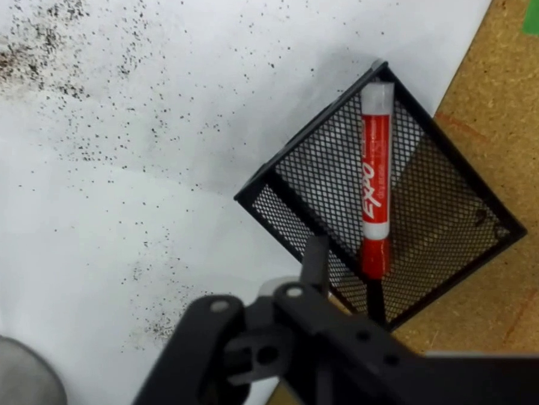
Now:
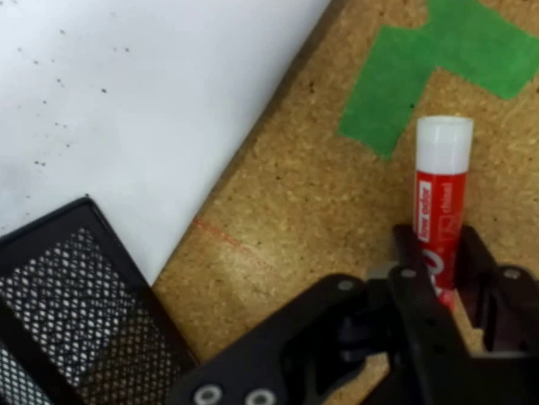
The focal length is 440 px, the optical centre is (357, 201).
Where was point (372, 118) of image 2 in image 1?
out of view
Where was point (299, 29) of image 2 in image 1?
out of view
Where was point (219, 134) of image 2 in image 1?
[448, 49]
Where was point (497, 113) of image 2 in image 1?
out of view
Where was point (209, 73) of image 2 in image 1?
[441, 10]
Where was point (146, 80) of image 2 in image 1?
[402, 23]
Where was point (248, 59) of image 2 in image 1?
out of view
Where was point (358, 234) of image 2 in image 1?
out of view
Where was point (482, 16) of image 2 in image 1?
out of view
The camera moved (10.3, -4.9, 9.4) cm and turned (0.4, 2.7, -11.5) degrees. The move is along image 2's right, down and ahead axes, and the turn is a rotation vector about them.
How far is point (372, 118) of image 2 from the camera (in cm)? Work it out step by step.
Match in image 1: out of view, so can't triangulate
Depth by eye: about 15.2 cm
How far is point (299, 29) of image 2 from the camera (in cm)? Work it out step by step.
Match in image 1: out of view, so can't triangulate
Depth by eye: about 14.2 cm
